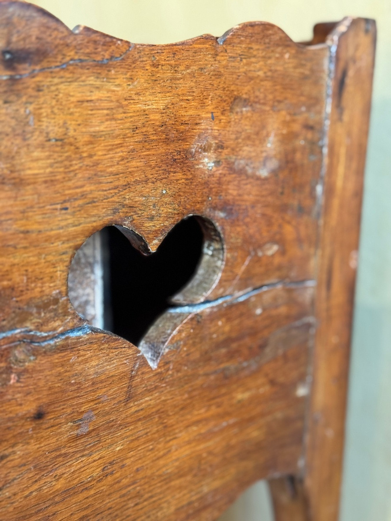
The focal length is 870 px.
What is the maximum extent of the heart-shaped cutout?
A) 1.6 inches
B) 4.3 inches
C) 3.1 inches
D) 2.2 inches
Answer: C) 3.1 inches
